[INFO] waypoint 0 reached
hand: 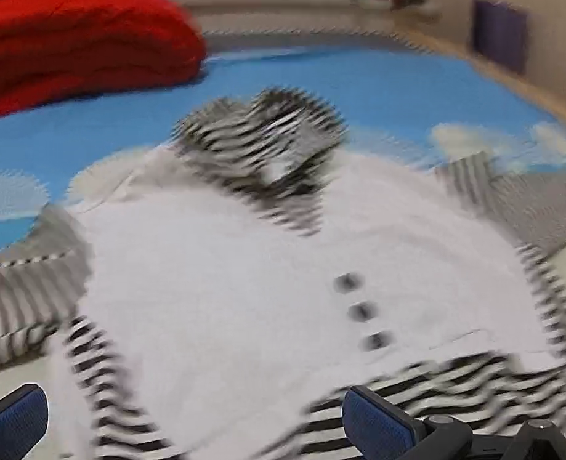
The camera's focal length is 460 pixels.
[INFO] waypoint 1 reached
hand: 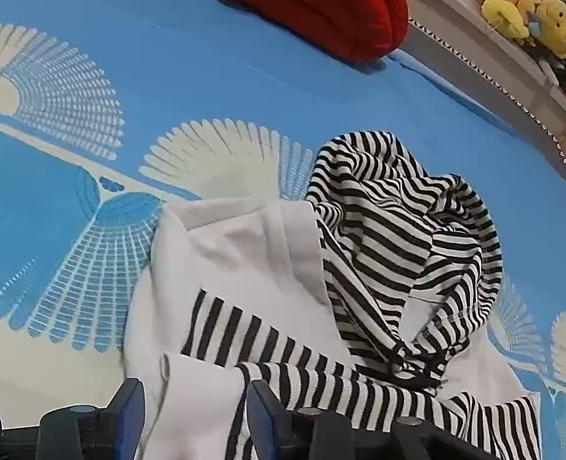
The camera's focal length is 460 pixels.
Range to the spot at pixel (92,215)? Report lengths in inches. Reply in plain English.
13.8in from the camera.

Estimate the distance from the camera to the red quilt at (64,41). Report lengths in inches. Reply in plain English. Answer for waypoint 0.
Its depth is about 32.3in.

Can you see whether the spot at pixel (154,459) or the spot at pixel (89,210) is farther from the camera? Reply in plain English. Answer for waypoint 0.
That's the spot at pixel (89,210).

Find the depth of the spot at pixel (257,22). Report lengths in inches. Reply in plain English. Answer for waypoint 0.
Its depth is about 57.2in.

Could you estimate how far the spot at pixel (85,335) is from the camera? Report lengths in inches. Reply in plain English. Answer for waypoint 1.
I'd estimate 11.5in.

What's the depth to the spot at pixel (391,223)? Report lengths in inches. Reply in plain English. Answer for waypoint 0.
Close to 21.2in.

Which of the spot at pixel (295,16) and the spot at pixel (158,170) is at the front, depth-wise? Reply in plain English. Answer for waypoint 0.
The spot at pixel (158,170) is closest.

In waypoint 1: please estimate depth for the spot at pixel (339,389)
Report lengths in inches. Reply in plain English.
It's about 13.5in away.

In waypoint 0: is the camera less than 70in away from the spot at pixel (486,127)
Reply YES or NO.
YES

